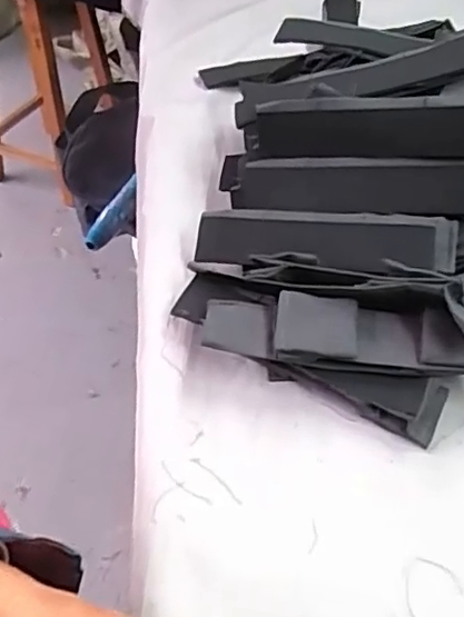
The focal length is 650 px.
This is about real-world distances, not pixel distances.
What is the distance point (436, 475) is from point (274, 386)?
0.12 metres

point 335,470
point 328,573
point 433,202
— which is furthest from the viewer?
point 433,202

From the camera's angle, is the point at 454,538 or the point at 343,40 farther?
the point at 343,40

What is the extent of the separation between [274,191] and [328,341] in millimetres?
144

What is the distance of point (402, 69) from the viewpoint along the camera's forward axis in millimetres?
520

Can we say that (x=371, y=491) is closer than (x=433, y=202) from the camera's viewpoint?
Yes

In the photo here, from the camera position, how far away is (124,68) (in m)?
1.92

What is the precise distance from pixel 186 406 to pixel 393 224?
0.20 metres

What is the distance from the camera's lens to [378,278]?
439mm

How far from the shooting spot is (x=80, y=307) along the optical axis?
1.47 metres

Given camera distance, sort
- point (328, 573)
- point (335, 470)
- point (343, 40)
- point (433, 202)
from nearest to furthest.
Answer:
point (328, 573), point (335, 470), point (433, 202), point (343, 40)

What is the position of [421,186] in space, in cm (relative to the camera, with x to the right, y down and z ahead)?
(14.4, -9.3, 48.2)

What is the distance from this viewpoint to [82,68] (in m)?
2.21

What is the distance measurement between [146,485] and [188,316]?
12.0 cm

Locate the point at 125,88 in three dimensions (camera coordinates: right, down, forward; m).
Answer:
(-0.205, -0.423, 1.222)

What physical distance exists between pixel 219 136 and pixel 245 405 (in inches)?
12.64

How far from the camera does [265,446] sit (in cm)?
43.3

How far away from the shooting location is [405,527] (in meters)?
0.40

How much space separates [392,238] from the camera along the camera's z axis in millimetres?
475

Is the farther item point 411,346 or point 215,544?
point 411,346

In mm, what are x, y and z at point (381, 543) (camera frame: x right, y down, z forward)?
(86, 131, 393)

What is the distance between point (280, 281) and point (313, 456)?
118 mm

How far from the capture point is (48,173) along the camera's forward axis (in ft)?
5.77
